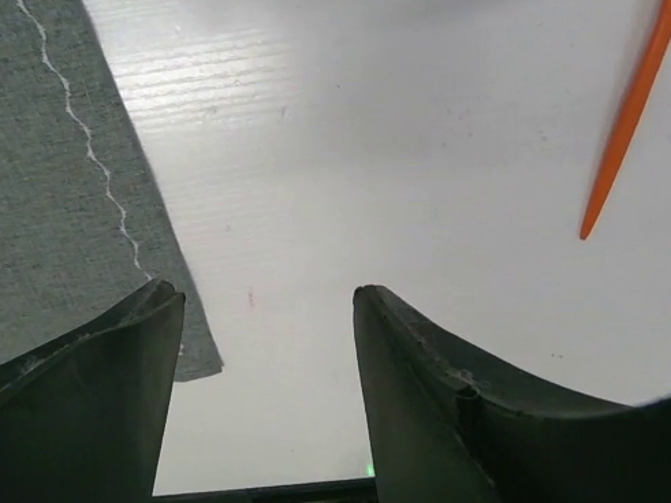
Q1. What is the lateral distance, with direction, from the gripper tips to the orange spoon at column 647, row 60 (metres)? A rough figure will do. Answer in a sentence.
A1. Measured left/right from the fingertips, the orange spoon at column 647, row 60 sits 0.16 metres right.

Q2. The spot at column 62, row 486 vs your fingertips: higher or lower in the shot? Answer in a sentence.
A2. In the shot, the spot at column 62, row 486 appears lower than the fingertips.

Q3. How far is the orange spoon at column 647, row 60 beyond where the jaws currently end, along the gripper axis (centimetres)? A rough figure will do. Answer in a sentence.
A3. Looking down the gripper's axis, the fingertips are behind the orange spoon at column 647, row 60 by 11 centimetres.

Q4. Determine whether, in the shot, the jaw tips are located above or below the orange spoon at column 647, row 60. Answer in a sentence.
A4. The jaw tips appear below the orange spoon at column 647, row 60 in the shot.

